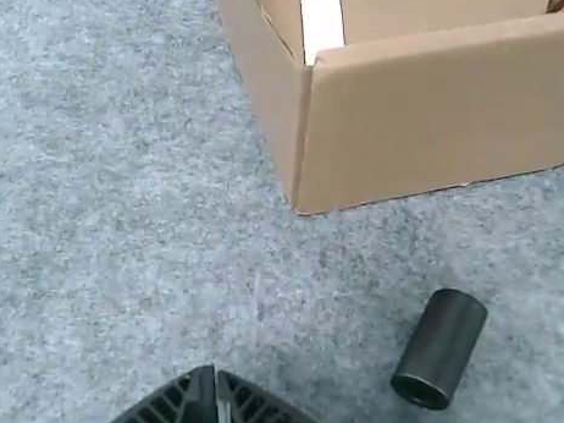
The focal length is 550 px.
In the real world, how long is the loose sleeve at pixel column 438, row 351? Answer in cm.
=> The maximum extent of the loose sleeve at pixel column 438, row 351 is roughly 3.8 centimetres.
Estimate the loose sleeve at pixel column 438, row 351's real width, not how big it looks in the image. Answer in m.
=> The width across the loose sleeve at pixel column 438, row 351 works out to 0.017 metres.
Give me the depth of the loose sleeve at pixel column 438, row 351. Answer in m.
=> The loose sleeve at pixel column 438, row 351 sits 0.162 metres from the camera.
